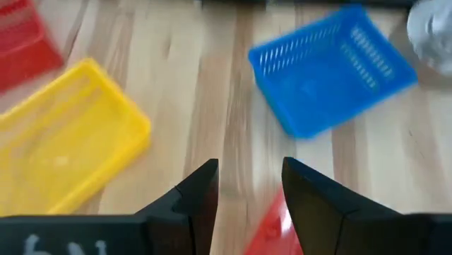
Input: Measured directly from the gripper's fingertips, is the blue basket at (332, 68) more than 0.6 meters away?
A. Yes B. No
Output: B
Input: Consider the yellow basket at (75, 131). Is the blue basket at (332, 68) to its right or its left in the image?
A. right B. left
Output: A
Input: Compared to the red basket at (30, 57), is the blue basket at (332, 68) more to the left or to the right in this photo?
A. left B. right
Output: B
